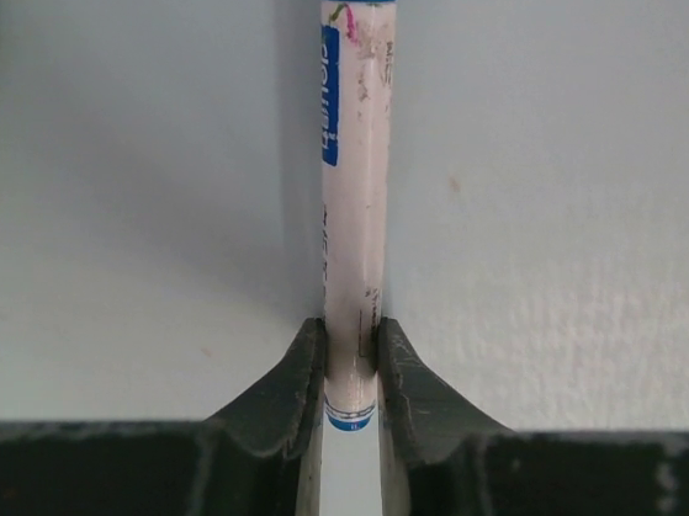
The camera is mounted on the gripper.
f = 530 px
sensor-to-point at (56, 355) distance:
6.3 inches.
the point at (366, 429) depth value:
6.8 inches.
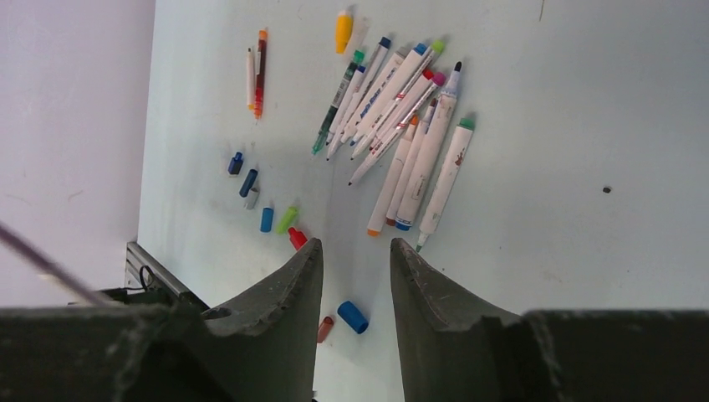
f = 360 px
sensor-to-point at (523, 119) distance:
9.7 inches.
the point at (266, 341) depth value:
2.5 inches.
